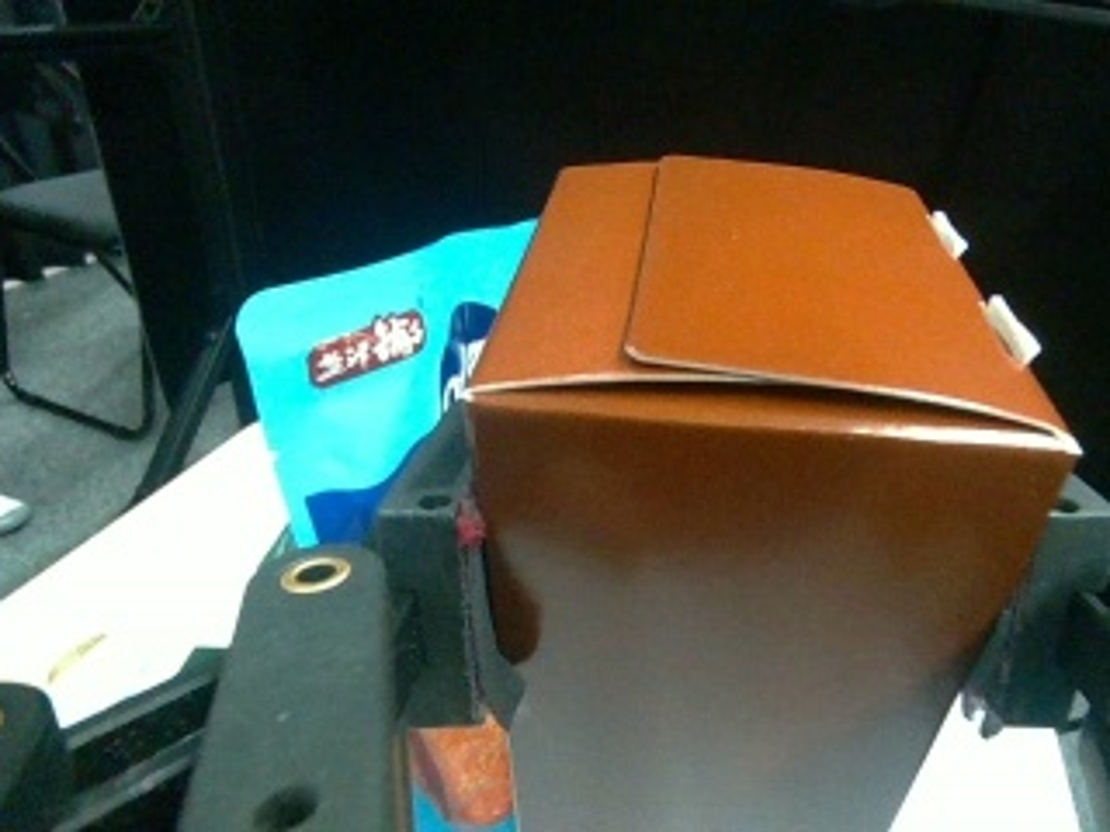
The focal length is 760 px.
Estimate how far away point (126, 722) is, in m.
0.065
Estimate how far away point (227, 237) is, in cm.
135.8
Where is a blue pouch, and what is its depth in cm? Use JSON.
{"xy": [376, 386], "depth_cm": 20.8}
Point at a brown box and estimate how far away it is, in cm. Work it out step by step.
Position in the image: (775, 521)
Endpoints: (480, 494), (1056, 494)
Apparent span = 1056 - 480 = 576 px
Physical span ~ 5.6 cm
Distance from the camera = focal length * physical span / apparent span = 760 * 5.6 / 576 = 7.4 cm
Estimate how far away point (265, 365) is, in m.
0.179
